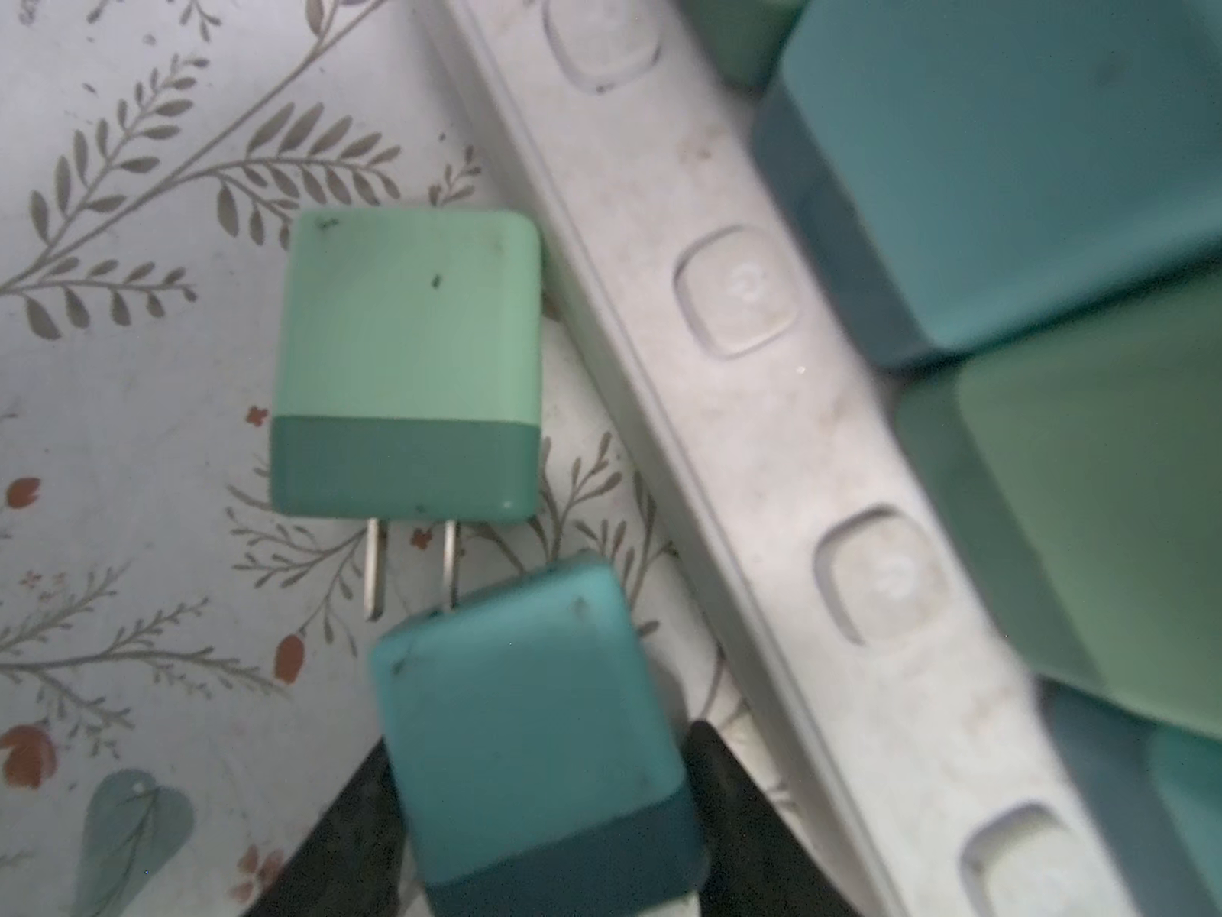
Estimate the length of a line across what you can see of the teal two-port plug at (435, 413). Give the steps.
True size ≈ 3.9 cm
Endpoints: (274, 408), (539, 417)
Size in pixels = √((539 - 274)² + (417 - 408)²) = 265 px
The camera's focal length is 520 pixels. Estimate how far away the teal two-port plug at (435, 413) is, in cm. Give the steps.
Depth = focal length × true size / size in pixels = 520 × 3.9 / 265 = 7.7 cm
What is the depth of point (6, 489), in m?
0.102
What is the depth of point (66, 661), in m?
0.099
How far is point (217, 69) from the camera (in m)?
0.107
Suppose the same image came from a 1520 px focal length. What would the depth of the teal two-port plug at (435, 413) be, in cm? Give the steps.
Depth = focal length × true size / size in pixels = 1520 × 3.9 / 265 = 22.4 cm
